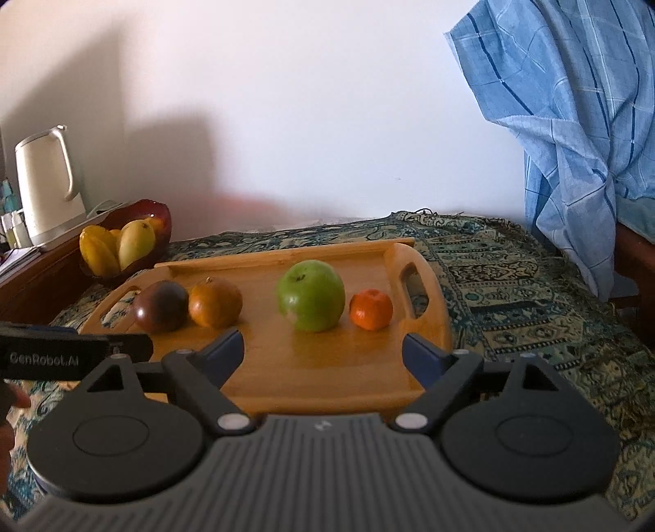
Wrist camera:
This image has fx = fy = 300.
sensor-to-small tangerine at pixel (371, 309) distance	24.2 cm
est. distance the dark red bowl at pixel (158, 213) to the green apple at pixel (311, 296)	47.8 cm
the spot at pixel (456, 48)/the patterned cloth at pixel (512, 287) farther from lens	the spot at pixel (456, 48)
camera range to the dark purple fruit at pixel (161, 306)	27.0 cm
larger camera distance the yellow starfruit at pixel (98, 250) or the green apple at pixel (311, 296)	the yellow starfruit
viewer distance to the wooden tray at pixel (311, 368)	22.4 cm
